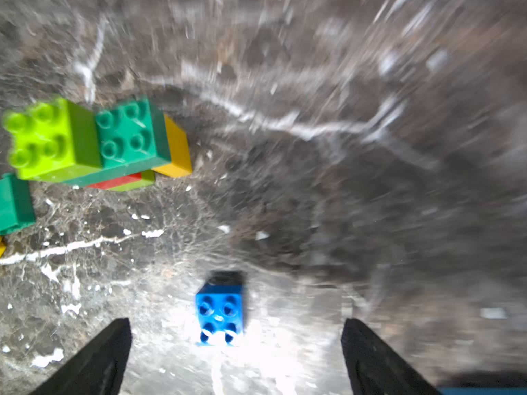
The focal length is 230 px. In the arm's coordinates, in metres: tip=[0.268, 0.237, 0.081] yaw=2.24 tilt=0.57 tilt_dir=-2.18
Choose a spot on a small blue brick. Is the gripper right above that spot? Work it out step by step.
Small blue brick: pixel (220, 310)
Going straight down, the gripper lands at: (254, 277)
Error right in the picture ≈ -0.020 m
Error up in the picture ≈ -0.016 m
Picture right, in the arm's axes = (cos(yaw), sin(yaw)) = (cos(2.24), sin(2.24)) = (-0.620, 0.784)
Picture up, in the arm's axes = (-sin(yaw), cos(yaw)) = (-0.784, -0.620)
Move = error right * picture right + error up * picture up = -0.020 * (-0.620, 0.784) + (-0.016) * (-0.784, -0.620) = (0.025, -0.006) m
New position = tip + move = (0.268, 0.237) + (0.025, -0.006) = (0.293, 0.231) m
Distance to move = sqrt(0.025^2 + (-0.006)^2) = 0.026 m
Lined up (within 0.02 m)? 0.026 >= 0.02, so no
